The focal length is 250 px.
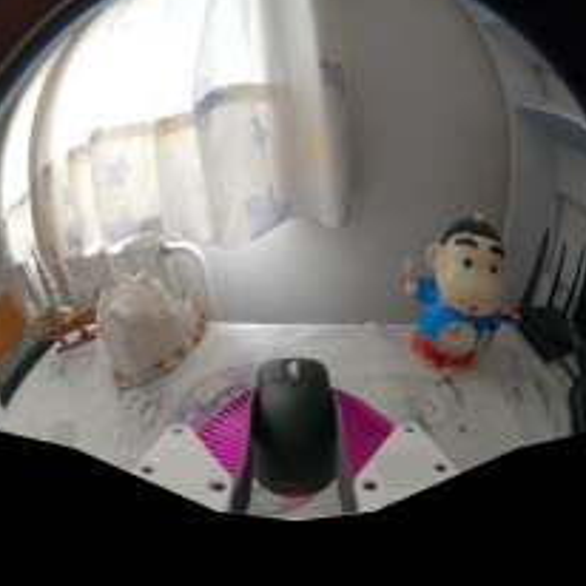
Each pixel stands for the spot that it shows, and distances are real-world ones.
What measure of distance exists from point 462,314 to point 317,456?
272mm

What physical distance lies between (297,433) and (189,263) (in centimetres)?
64.0

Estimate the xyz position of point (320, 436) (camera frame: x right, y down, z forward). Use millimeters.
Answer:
(13, 72, 110)

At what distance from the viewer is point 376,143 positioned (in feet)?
1.579

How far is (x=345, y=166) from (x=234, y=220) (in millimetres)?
239

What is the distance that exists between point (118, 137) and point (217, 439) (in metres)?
0.726

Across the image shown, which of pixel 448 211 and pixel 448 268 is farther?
pixel 448 211

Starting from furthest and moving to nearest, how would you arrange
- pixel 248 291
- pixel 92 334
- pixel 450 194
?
pixel 248 291
pixel 450 194
pixel 92 334

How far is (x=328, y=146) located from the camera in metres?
0.407

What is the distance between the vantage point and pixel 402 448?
0.254 ft

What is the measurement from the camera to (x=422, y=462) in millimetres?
66

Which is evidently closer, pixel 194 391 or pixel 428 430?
pixel 428 430

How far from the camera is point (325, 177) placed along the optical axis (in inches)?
17.60

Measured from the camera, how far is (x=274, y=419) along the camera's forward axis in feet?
0.374

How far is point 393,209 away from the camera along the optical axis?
21.77 inches

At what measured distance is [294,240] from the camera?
2.070 ft

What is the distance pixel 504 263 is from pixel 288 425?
30.4cm

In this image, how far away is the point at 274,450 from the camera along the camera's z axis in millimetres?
107

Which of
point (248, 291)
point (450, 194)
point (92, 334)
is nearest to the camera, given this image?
point (92, 334)

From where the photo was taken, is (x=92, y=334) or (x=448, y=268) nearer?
(x=448, y=268)

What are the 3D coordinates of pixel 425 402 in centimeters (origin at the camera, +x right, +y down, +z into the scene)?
(18.0, 14.9, 28.0)

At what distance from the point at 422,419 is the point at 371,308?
1.504 ft

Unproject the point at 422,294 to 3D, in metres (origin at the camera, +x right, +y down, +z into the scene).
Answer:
(0.184, 0.002, 0.321)
